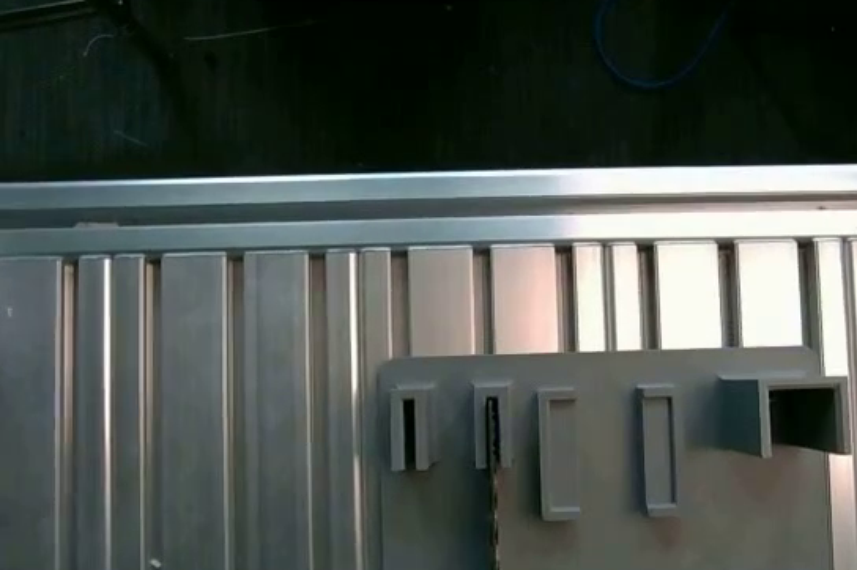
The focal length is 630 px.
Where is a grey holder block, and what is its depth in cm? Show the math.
Pixel: (799, 411)
Edge pixels: (722, 417), (849, 417)
Size in the image = 849 - 722 = 127 px
Physical size ~ 5.3 cm
Depth = focal length * physical size / size in the image = 630 * 5.3 / 127 = 26.3 cm
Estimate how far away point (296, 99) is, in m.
1.103
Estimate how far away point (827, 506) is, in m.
0.296
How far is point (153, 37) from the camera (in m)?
1.109
